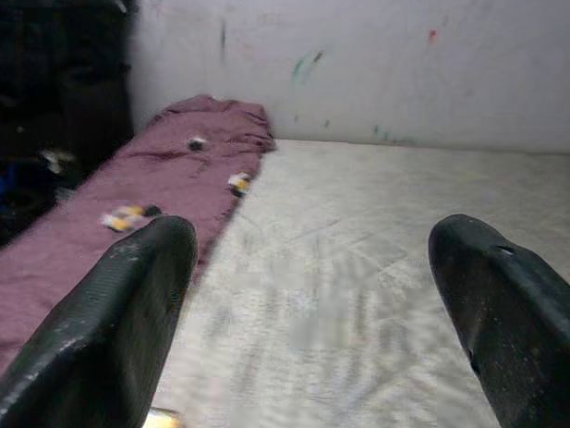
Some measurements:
For the surface at (274, 250) and the surface at (503, 285), how much farther from the camera is the first? Tell me briefly.
Around 732 millimeters deeper.
For the surface at (351, 259) and the surface at (131, 414), how much farther from the camera is the first? Tell me briefly.
Around 708 millimeters deeper.
For the surface at (201, 152) and the surface at (431, 423), how much farther from the camera is the first? Tell me briefly.
Around 702 millimeters deeper.
Say the depth of the surface at (426, 378). Tell me briefly.
Somewhere near 531 millimeters.
Could you tell me how far apart the surface at (201, 152) and the surface at (426, 378) really are? Answer in a sentence.
I get 896 millimeters.
